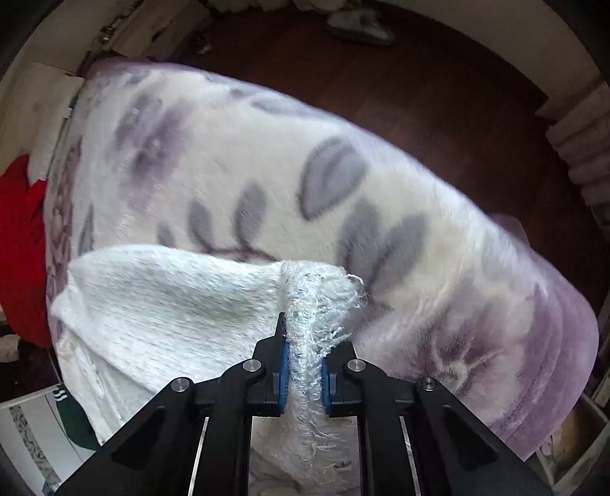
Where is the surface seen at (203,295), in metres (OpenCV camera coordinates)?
(-0.061, 0.021, 0.135)

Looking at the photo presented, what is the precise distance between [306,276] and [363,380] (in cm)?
5.6

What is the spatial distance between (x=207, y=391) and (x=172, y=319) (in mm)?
96

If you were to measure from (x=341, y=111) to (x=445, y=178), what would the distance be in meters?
0.391

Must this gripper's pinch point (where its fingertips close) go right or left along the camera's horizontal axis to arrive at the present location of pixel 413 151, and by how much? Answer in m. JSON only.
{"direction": "right", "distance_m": 0.337}

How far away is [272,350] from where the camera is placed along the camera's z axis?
0.290 feet

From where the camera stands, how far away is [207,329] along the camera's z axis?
141 millimetres

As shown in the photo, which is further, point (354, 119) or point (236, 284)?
point (354, 119)

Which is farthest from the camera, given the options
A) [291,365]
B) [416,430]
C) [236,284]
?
[236,284]

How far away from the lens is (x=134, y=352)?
13.9 centimetres

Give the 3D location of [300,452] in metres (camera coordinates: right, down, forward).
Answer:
(-0.001, 0.094, 0.087)

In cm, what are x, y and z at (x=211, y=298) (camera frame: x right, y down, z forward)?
(-5.5, 2.3, 13.5)

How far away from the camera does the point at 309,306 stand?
0.104 meters

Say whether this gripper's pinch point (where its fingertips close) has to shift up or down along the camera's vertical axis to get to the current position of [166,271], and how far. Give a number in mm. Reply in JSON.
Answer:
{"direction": "up", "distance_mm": 29}

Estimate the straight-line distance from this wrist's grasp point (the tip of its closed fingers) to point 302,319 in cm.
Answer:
3.1

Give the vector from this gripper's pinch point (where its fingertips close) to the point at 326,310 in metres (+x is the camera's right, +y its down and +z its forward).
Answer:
(0.010, -0.014, -0.024)

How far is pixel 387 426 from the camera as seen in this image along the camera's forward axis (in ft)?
0.162

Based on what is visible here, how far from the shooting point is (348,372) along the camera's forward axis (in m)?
0.075

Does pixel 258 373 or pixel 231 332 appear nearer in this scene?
pixel 258 373

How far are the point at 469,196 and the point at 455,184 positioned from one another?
6.0cm

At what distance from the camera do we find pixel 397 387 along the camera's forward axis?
0.227 ft

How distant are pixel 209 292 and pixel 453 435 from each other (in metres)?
0.139

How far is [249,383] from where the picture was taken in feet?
0.232

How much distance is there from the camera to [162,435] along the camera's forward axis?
0.043m

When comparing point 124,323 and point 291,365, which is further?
point 124,323

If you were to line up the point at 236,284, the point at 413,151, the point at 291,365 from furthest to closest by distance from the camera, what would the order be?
the point at 413,151, the point at 236,284, the point at 291,365

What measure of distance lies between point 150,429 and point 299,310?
7.8cm
